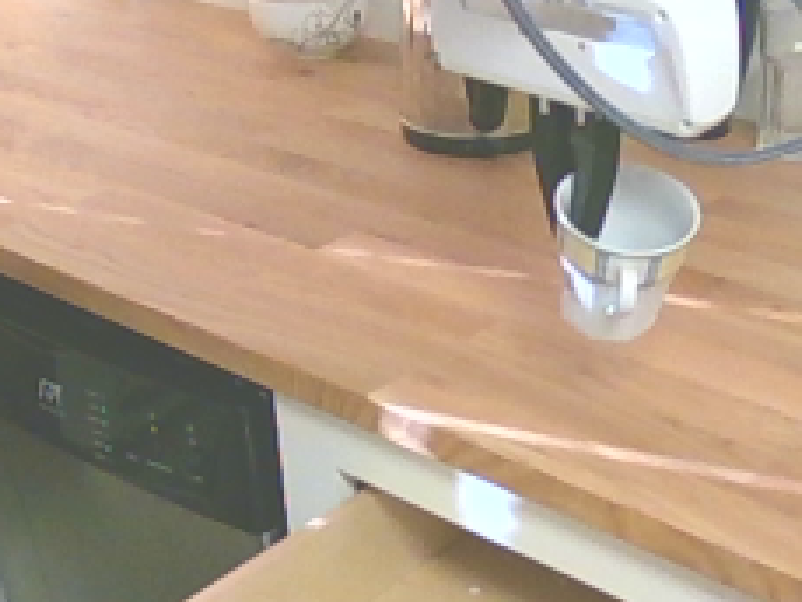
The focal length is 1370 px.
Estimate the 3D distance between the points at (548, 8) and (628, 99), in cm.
7.0
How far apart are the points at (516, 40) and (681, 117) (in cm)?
11.8
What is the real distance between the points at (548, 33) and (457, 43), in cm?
7.6
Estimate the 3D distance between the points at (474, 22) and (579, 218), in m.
0.126
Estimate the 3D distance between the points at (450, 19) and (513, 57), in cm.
5.2
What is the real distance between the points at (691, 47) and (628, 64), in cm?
4.6
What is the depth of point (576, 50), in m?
0.728
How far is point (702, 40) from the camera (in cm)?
67.1
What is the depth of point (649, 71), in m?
0.697
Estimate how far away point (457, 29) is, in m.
0.789
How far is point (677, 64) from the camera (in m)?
0.678
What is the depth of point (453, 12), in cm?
78.5
